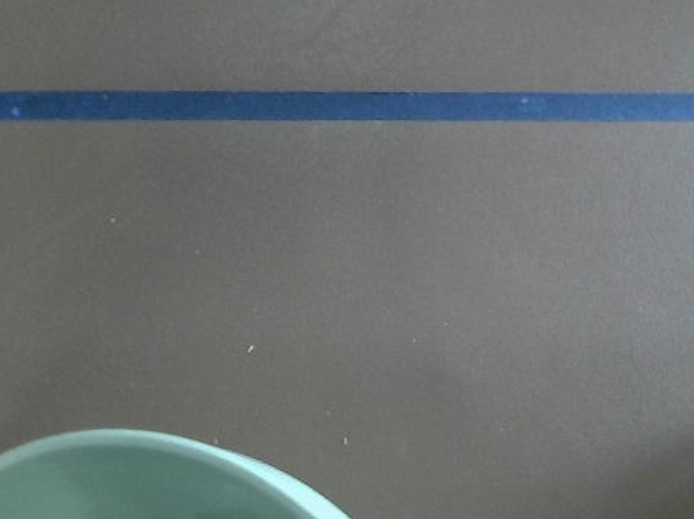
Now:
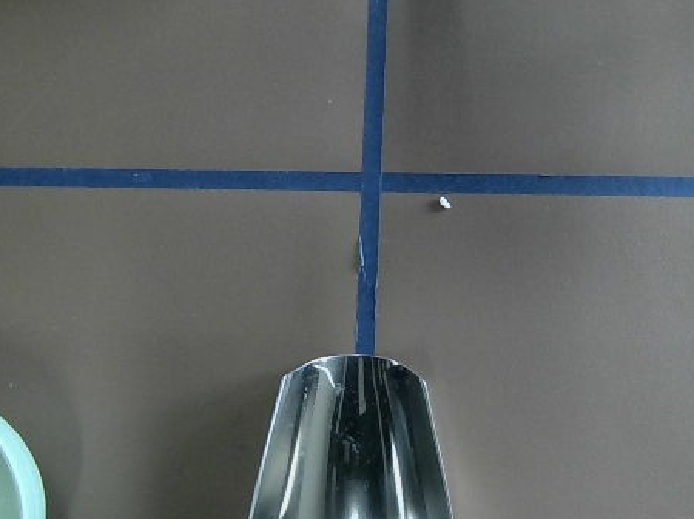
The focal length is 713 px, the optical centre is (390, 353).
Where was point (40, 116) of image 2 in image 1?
[365, 17]
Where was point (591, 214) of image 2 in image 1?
out of view
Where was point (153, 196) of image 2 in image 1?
[554, 132]
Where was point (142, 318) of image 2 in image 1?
[557, 316]
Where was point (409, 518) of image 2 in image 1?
out of view
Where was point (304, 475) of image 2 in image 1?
out of view
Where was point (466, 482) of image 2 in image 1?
out of view
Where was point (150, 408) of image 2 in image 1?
[587, 463]
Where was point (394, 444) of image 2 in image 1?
out of view
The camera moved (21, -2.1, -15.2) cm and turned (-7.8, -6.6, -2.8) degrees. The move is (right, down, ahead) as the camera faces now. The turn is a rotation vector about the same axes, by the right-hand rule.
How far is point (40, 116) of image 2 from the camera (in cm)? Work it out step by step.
Match in image 1: (365, 17)
Lens distortion: small
Without the rotation = (365, 17) rotated by (7.8, 6.6, 2.8) degrees = (469, -111)
Shift in x = 469 - 40 = 429 px
Pixels from centre = 469 - 390 = 79 px
Depth = (focal length * move right - pixels from centre * move ahead) / shift = (713 * 21 - 79 * (-15.2)) / 429 = (14973 - (-1200.8)) / 429 = 16173.8 / 429 = 37.7 cm
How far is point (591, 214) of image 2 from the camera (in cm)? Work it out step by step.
Match in image 1: out of view, so can't triangulate
Depth ≈ 36.1 cm
